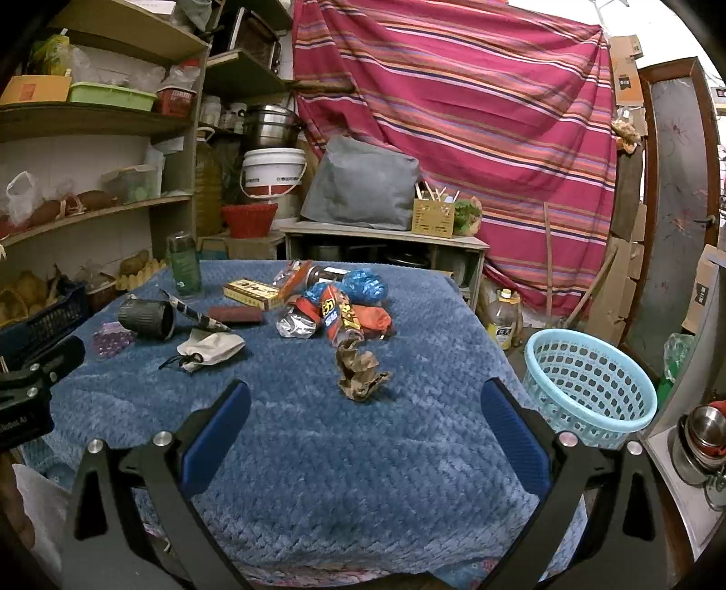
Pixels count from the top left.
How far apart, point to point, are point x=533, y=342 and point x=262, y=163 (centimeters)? 119 cm.
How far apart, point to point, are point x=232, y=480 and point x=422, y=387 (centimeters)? 21 cm.
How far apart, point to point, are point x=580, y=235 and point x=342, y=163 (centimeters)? 137 cm.
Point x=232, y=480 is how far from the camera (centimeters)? 16 cm.
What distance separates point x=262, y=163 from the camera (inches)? 42 in.
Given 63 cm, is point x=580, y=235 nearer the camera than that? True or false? False.
